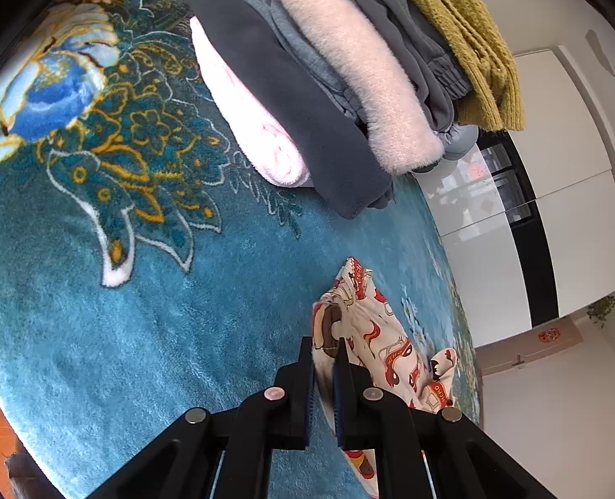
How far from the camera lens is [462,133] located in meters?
0.675

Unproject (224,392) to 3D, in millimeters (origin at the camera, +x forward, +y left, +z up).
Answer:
(115, 45, -75)

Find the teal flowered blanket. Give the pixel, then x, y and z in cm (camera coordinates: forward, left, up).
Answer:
[149, 316], at (10.1, 7.5, -3.0)

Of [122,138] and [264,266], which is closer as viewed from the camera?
[122,138]

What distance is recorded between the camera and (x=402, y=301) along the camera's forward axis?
0.451 meters

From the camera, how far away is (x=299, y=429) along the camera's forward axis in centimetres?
6.2

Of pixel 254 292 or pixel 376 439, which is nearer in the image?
pixel 376 439

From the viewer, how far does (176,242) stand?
0.131 m

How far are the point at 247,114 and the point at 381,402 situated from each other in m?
0.233

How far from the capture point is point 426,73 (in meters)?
0.172

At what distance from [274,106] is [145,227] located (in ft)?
0.458

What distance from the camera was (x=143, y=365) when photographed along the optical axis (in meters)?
0.089

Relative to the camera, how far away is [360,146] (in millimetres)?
193

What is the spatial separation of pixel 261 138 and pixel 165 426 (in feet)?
0.719

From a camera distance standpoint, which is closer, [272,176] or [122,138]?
[122,138]

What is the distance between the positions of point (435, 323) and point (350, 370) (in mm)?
654

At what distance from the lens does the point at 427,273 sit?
72.8 cm

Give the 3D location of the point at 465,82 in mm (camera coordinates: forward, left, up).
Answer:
(164, -141, 160)
